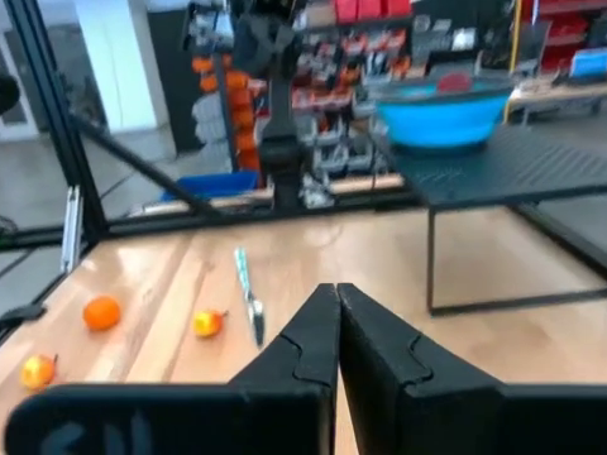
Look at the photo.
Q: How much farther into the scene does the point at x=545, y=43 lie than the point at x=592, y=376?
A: about 313.5cm
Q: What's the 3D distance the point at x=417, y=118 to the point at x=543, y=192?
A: about 18.4cm
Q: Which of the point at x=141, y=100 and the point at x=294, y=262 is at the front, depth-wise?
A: the point at x=294, y=262
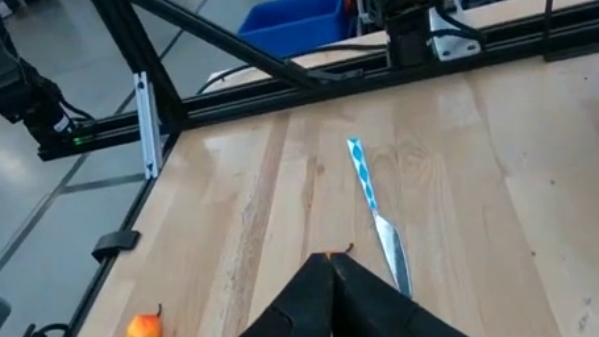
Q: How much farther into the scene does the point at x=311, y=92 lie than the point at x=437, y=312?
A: about 28.5cm
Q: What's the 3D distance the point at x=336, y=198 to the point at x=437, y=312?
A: about 16.5cm
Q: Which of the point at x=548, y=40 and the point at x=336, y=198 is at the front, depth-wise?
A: the point at x=336, y=198
